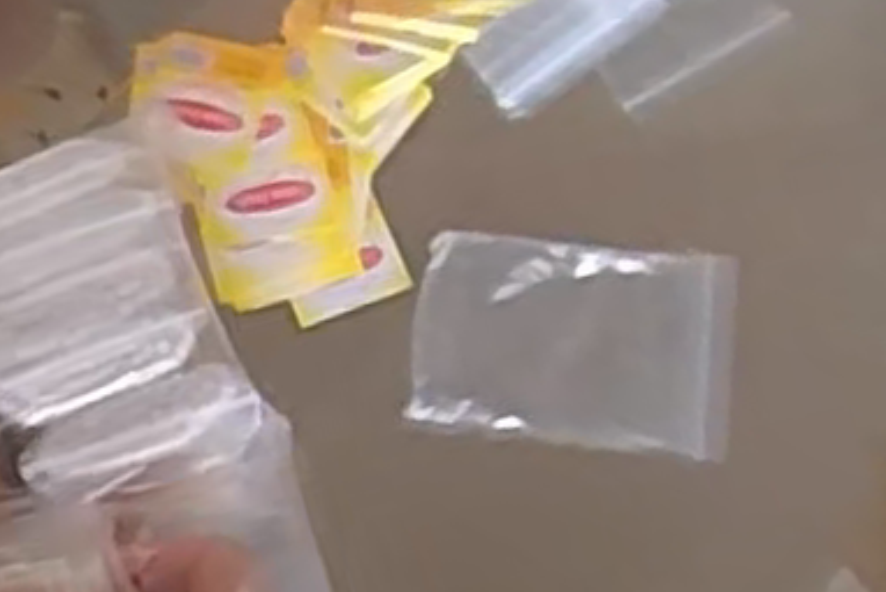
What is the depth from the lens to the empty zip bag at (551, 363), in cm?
53.5
